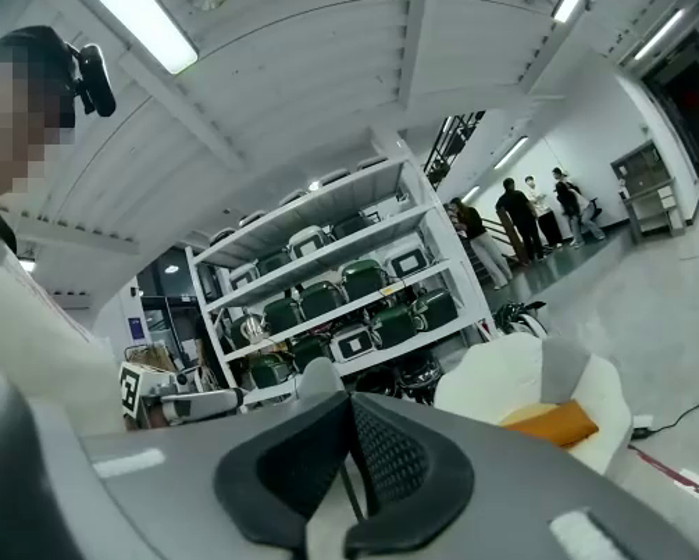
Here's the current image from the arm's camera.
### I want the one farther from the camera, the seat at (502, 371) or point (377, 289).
point (377, 289)

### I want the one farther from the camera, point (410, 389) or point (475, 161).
point (475, 161)

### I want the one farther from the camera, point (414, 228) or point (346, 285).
point (414, 228)

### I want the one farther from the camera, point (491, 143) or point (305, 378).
point (491, 143)

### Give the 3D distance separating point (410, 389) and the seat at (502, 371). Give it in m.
0.69

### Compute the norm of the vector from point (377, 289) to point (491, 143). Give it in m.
4.55

